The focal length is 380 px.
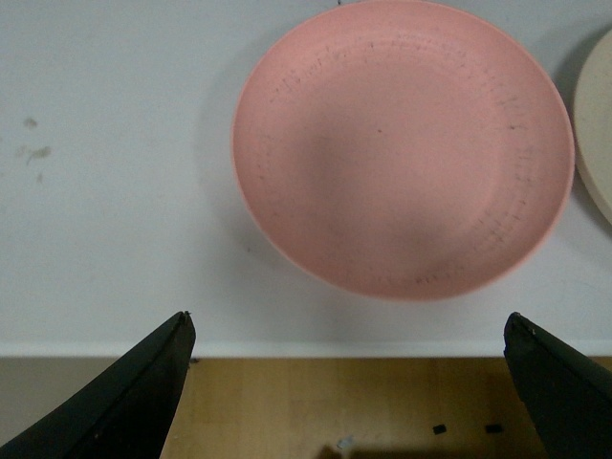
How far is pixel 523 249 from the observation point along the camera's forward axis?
0.23 meters

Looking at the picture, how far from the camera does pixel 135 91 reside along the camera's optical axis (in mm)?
305

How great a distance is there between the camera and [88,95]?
1.005ft

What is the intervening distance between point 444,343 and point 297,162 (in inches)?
6.21

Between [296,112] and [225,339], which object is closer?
[225,339]

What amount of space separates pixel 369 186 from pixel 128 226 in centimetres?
17.4

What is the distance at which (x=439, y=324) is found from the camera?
0.809 ft

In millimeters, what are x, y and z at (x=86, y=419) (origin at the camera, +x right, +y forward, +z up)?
(-37, 64, -31)

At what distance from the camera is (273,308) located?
0.25 metres

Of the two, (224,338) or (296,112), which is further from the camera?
(296,112)

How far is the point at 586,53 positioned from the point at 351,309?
273mm

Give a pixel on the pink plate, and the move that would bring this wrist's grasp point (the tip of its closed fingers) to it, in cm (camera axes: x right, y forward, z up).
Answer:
(402, 144), offset (6.2, 17.8, 8.7)

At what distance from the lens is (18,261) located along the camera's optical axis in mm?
268

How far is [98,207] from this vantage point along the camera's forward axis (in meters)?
0.28

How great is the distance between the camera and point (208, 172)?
28.1 centimetres

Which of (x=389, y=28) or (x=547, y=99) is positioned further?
(x=389, y=28)

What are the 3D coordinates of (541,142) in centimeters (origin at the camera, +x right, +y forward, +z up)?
(16.4, 26.3, 6.4)

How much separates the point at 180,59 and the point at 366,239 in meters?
0.21
